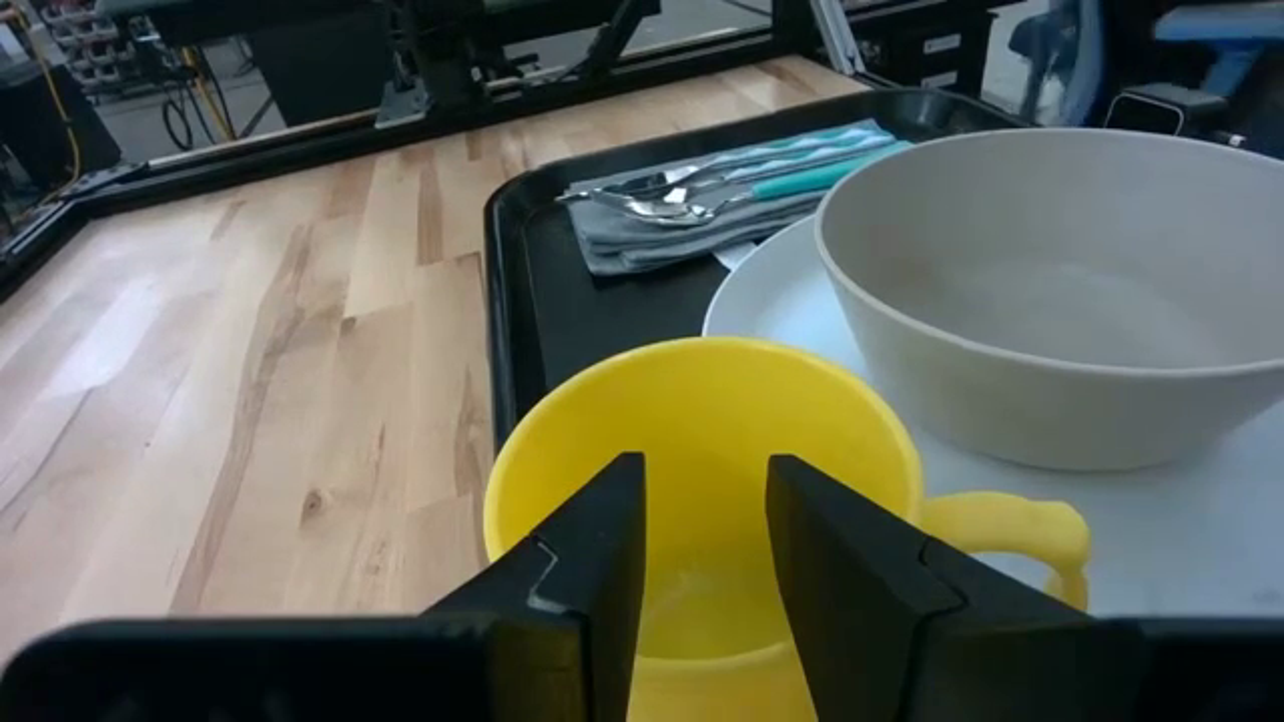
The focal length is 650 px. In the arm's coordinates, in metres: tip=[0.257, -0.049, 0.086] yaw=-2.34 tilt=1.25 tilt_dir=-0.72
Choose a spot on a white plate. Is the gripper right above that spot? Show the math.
White plate: at (1184, 518)
Going straight down, the gripper lands: below the image
Error right in the image ≈ 0.147 m
Error up in the image ≈ 0.057 m
Image right, in the arm's axes = (cos(yaw), sin(yaw)) = (cos(-2.34), sin(-2.34)) = (-0.696, -0.718)
Image up, in the arm's axes = (-sin(yaw), cos(yaw)) = (0.718, -0.696)
Move = error right × image right + error up × image up = 0.147 × (-0.696, -0.718) + 0.057 × (0.718, -0.696) = (-0.061, -0.145) m
Target = tip + move = (0.257, -0.049) + (-0.061, -0.145) = (0.196, -0.194) m
Distance to move = √((-0.061)² + (-0.145)²) = 0.157 m
Lined up (within 0.02 m)? 0.157 ≥ 0.02, so no
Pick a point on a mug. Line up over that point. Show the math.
Mug: at (703, 402)
Going straight down, the gripper lands: below the image
Error right in the image ≈ -0.001 m
Error up in the image ≈ 0.062 m
Image right, in the arm's axes = (cos(yaw), sin(yaw)) = (cos(-2.34), sin(-2.34)) = (-0.696, -0.718)
Image up, in the arm's axes = (-sin(yaw), cos(yaw)) = (0.718, -0.696)
Move = error right × image right + error up × image up = -0.001 × (-0.696, -0.718) + 0.062 × (0.718, -0.696) = (0.045, -0.042) m
Target = tip + move = (0.257, -0.049) + (0.045, -0.042) = (0.302, -0.091) m
Distance to move = √(0.045² + (-0.042)²) = 0.062 m
Lined up to begin with (within 0.02 m)? 0.062 ≥ 0.02, so no
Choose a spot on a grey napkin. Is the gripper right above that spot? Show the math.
Grey napkin: at (626, 247)
Going straight down, the gripper lands: below the image
Error right in the image ≈ -0.039 m
Error up in the image ≈ 0.276 m
Image right, in the arm's axes = (cos(yaw), sin(yaw)) = (cos(-2.34), sin(-2.34)) = (-0.696, -0.718)
Image up, in the arm's axes = (-sin(yaw), cos(yaw)) = (0.718, -0.696)
Move = error right × image right + error up × image up = -0.039 × (-0.696, -0.718) + 0.276 × (0.718, -0.696) = (0.225, -0.164) m
Target = tip + move = (0.257, -0.049) + (0.225, -0.164) = (0.482, -0.213) m
Distance to move = √(0.225² + (-0.164)²) = 0.278 m
Lined up (within 0.02 m)? 0.278 ≥ 0.02, so no
